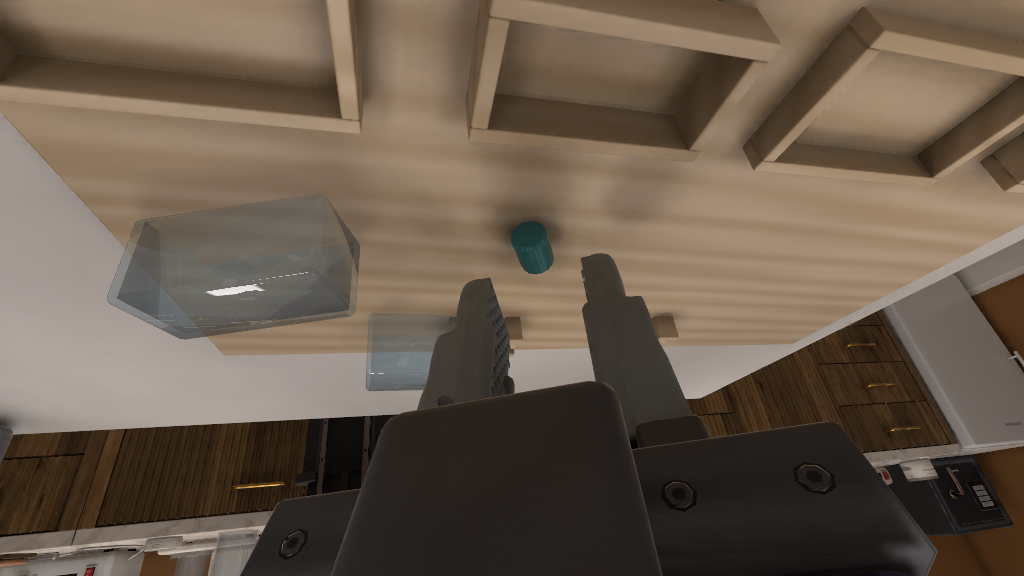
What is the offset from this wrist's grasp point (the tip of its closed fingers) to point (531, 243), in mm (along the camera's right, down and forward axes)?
(-5, -19, -8)

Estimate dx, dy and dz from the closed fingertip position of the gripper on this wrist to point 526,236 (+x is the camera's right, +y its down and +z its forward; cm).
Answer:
(-0.6, -2.2, -0.7)

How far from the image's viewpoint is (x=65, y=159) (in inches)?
4.42

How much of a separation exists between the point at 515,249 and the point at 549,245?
0.01 meters

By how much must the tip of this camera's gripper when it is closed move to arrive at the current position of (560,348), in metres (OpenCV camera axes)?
(0.019, 0.033, 0.112)

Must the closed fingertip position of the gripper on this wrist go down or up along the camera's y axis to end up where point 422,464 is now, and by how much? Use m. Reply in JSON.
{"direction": "down", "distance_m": 0.016}

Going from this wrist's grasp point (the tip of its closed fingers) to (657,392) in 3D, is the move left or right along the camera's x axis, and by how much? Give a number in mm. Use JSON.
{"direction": "right", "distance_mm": 19}

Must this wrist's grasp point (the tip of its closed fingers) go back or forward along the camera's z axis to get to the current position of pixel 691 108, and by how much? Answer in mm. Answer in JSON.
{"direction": "back", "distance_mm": 45}

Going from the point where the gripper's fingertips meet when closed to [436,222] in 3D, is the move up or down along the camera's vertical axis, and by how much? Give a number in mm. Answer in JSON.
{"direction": "up", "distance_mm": 27}

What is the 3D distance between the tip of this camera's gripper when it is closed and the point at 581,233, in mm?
30

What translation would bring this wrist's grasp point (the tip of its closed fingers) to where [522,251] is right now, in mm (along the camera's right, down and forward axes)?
(-8, -17, -8)

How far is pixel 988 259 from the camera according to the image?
2.12 metres

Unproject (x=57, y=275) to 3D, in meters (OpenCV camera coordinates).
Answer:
(-0.172, -0.005, 0.166)

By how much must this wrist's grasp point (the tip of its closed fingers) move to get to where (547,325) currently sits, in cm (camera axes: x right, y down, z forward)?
(0.8, 1.6, 7.9)

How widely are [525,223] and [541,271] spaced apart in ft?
0.06

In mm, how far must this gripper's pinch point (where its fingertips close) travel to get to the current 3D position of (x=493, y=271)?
33

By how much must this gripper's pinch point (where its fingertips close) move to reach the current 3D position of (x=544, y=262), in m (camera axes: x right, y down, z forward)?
(0.000, -0.013, 0.000)

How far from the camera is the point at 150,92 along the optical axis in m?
0.09

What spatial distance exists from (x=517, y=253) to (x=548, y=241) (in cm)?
1.2

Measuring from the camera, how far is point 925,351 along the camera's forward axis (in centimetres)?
190.7
